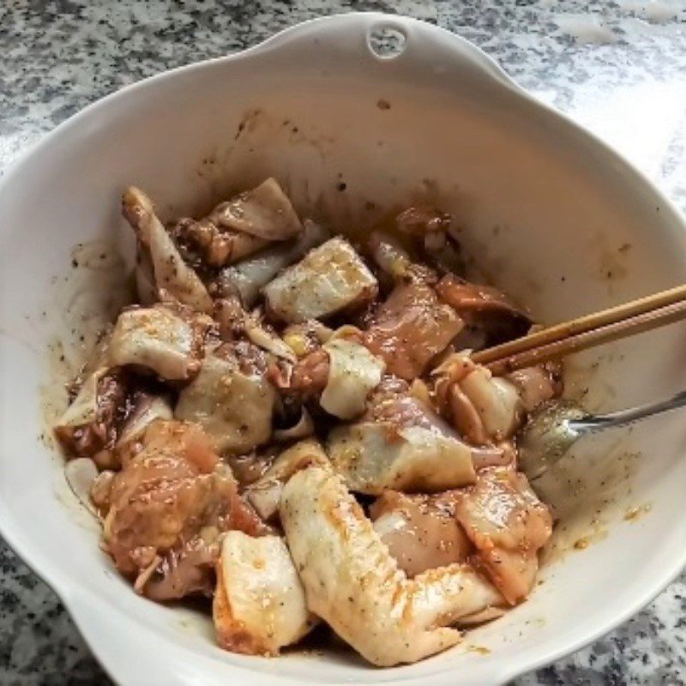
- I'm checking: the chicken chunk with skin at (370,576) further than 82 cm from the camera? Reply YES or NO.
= NO
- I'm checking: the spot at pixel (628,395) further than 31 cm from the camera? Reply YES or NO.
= YES
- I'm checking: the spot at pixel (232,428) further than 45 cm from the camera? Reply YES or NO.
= YES
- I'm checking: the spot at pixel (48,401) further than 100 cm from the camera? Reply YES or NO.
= NO
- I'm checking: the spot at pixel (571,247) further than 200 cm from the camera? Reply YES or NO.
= NO
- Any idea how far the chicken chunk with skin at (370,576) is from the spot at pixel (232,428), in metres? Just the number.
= 0.108
